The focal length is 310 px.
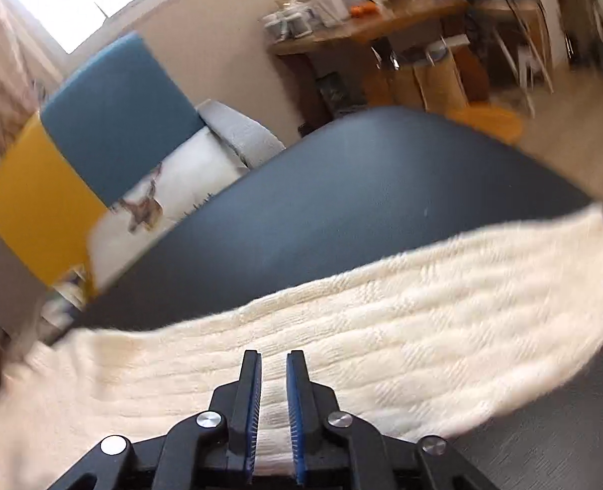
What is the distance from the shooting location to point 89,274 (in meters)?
0.83

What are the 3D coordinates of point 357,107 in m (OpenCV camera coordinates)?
(0.204, -0.488, 1.009)

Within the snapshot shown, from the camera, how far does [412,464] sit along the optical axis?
0.197 feet

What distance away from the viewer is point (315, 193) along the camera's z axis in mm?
292

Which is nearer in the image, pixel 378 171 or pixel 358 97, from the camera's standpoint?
pixel 378 171

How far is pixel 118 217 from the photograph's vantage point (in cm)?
68.7

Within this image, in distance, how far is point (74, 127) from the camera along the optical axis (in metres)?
0.67

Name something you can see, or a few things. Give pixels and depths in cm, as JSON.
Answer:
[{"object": "sleeve", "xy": [430, 328], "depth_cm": 16.0}]

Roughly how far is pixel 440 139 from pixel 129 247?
2.154ft

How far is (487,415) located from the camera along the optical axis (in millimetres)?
113

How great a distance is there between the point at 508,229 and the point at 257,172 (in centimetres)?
29.0

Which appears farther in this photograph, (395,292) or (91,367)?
(91,367)

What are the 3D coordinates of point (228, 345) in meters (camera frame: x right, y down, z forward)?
(-0.052, 0.073, 0.213)

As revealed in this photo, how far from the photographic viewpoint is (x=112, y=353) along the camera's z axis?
254mm

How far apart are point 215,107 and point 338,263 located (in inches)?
27.59

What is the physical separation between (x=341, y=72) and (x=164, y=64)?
646mm

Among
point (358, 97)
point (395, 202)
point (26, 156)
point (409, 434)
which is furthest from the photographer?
point (358, 97)

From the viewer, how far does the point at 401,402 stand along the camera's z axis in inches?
5.44
